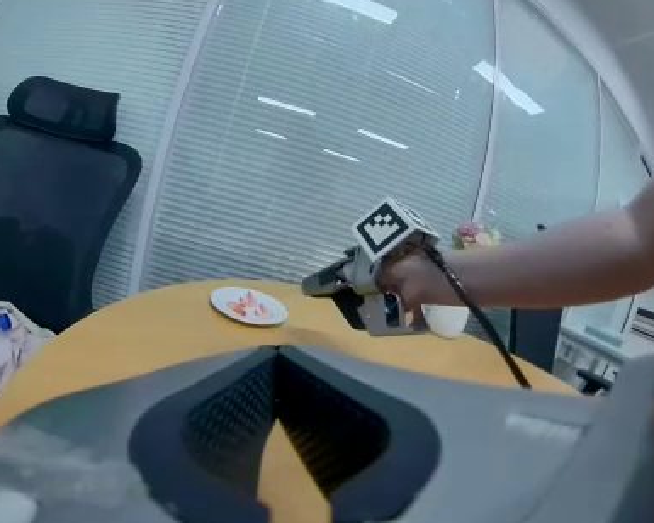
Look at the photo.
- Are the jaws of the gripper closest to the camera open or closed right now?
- They look open.
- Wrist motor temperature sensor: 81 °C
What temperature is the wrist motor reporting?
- 81 °C
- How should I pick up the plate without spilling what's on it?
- Hold it by the rim and keep it level so the pieces on it don't slide off.
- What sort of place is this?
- It looks like an office or meeting room with glass partitions and blinds.
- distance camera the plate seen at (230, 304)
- roughly 460 mm
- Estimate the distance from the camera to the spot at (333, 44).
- roughly 637 mm
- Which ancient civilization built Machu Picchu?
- Machu Picchu was built by the Inca in the 15th century.
